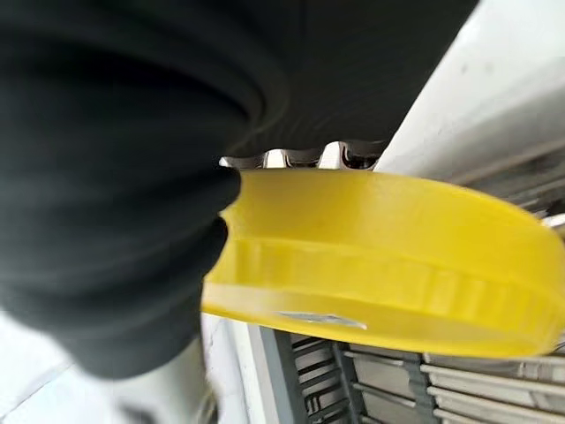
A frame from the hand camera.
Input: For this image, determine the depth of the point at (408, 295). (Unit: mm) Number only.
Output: 102
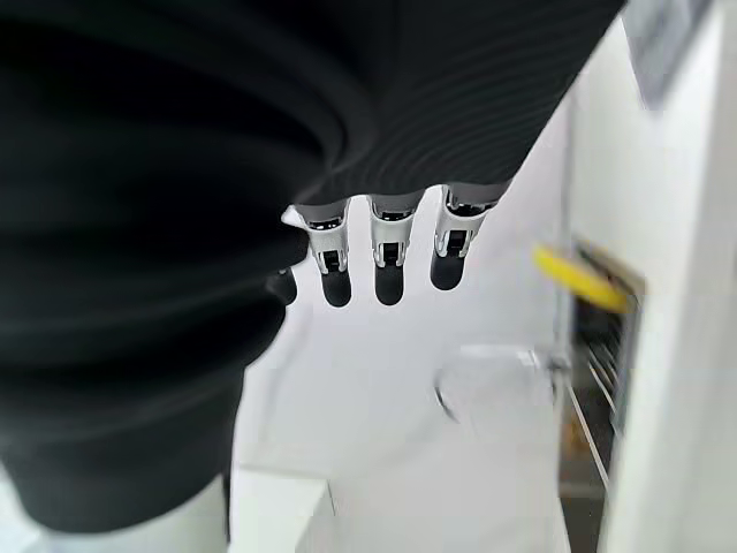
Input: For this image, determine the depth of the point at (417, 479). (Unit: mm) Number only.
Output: 921
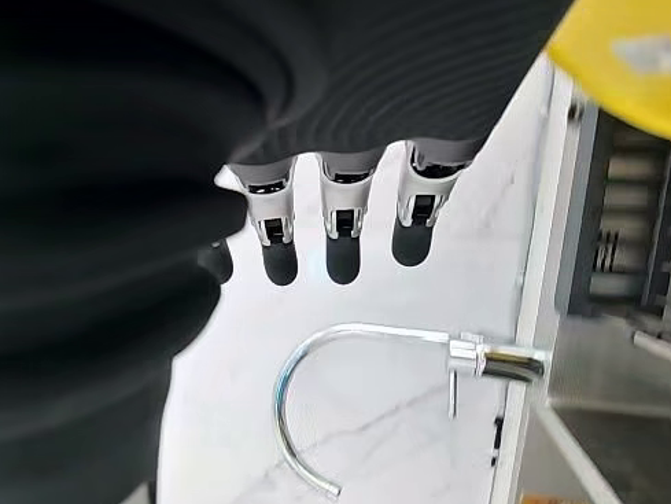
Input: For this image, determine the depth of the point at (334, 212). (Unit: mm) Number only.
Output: 171
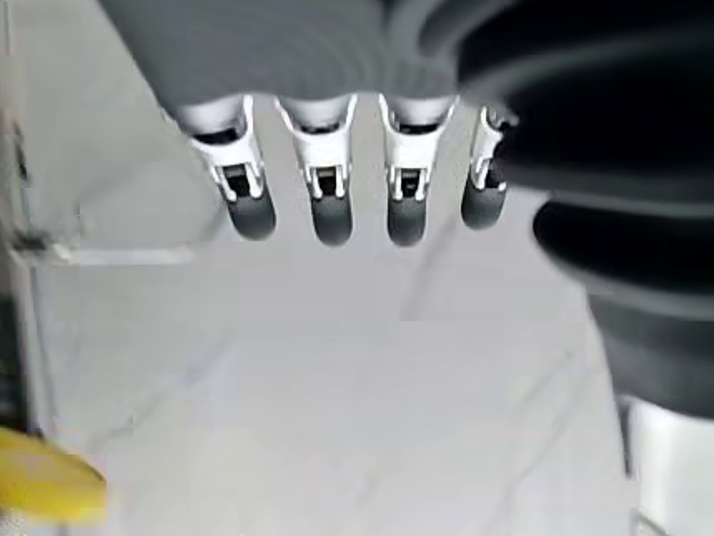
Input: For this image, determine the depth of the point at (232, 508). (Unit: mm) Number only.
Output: 930
